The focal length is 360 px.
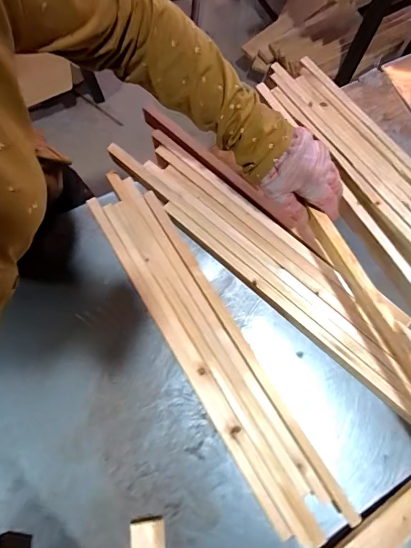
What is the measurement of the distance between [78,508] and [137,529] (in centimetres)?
8.0

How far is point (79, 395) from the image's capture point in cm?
51.6

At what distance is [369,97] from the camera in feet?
1.930

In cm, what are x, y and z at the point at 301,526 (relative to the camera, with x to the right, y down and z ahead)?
(11.2, 29.2, 43.7)

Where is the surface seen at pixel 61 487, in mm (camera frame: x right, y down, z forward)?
(-183, 270, 480)

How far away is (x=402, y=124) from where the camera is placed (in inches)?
22.85

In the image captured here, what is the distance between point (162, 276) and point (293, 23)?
54.36 inches

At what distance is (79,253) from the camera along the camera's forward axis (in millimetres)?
543

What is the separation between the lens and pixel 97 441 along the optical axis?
0.498 meters

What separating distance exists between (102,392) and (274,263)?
29.8 centimetres

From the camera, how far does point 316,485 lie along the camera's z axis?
17.64 inches

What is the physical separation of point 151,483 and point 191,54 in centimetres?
50.8

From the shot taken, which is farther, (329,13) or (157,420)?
(329,13)

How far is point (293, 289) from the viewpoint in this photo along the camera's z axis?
49.5 cm

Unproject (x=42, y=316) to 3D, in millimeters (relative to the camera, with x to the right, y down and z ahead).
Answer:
(-234, 60, 531)

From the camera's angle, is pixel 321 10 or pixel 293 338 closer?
pixel 293 338

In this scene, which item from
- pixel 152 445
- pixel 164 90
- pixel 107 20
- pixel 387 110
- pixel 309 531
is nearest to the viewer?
pixel 107 20

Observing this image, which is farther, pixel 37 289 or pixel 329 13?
pixel 329 13

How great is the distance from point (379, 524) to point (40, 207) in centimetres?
50.9

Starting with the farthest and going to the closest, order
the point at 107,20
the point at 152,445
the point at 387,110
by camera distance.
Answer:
the point at 387,110 > the point at 152,445 > the point at 107,20

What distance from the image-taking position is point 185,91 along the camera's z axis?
1.200 ft

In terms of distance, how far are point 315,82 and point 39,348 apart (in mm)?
583

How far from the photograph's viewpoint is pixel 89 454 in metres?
0.493
